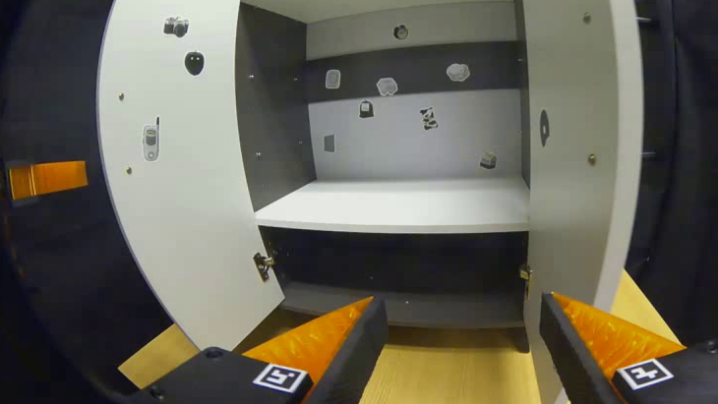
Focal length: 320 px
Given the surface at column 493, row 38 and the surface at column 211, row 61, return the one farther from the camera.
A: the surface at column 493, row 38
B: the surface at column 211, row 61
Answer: A
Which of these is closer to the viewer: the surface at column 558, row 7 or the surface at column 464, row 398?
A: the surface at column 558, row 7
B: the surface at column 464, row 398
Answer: A
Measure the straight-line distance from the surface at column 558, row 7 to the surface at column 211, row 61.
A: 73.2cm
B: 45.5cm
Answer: B
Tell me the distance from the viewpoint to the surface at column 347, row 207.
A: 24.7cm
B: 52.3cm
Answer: B
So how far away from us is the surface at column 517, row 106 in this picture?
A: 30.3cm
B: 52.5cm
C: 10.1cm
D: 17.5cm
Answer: B
